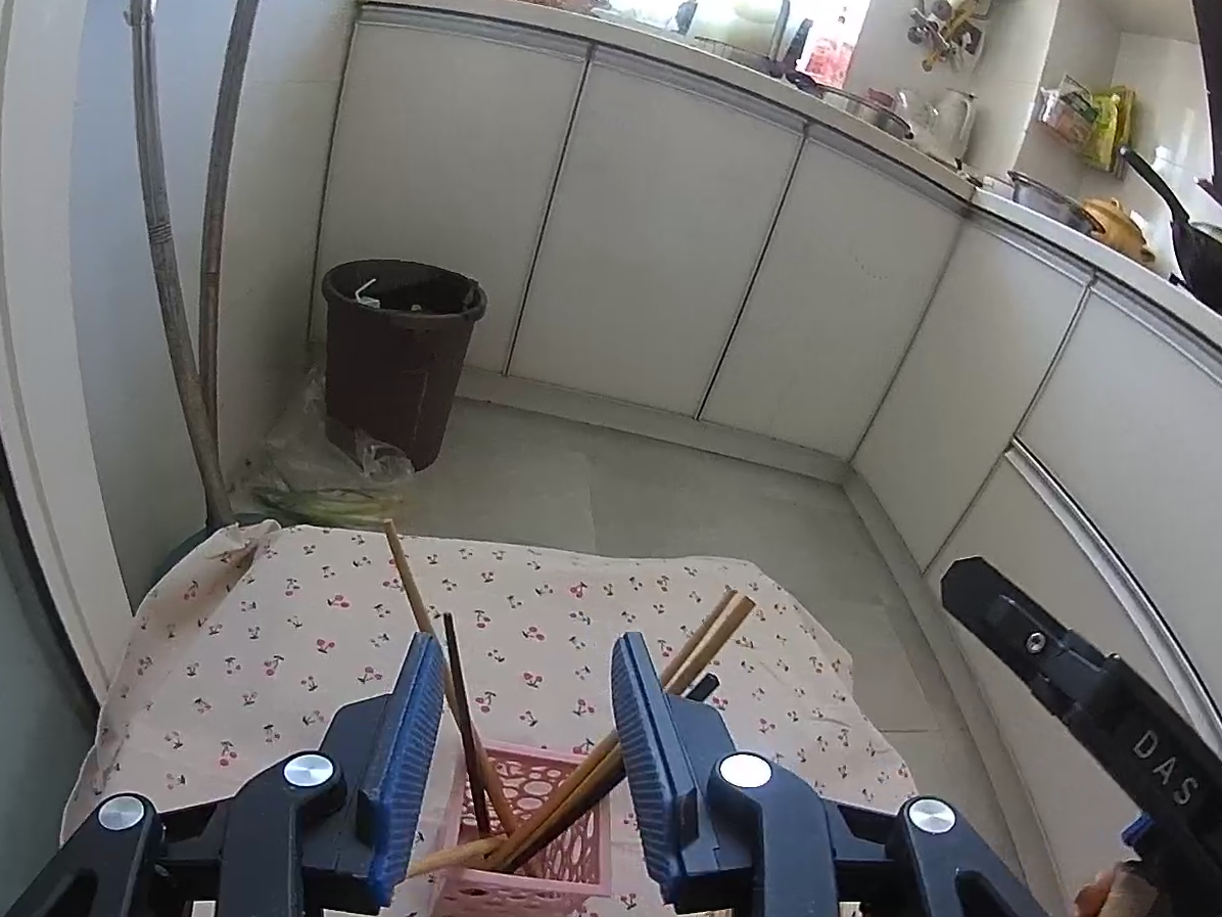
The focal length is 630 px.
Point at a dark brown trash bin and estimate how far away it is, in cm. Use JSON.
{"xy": [397, 317], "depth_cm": 83.8}
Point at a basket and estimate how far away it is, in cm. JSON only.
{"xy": [471, 898], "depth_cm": 25.9}
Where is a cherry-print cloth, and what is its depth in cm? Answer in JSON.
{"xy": [227, 681], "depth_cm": 38.6}
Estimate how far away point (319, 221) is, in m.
1.01
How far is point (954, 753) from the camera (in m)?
0.80
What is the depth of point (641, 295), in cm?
111.6
